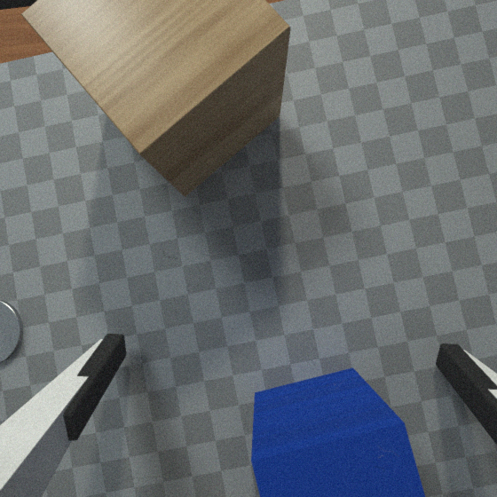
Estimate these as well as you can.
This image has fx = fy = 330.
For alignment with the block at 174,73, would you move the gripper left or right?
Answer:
left
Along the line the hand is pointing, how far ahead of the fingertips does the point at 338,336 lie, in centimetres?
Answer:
around 0.6 cm
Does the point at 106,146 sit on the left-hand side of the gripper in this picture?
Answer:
yes
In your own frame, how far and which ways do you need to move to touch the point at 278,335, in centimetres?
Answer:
left by 0.0 cm; up by 0.1 cm; forward by 0.6 cm
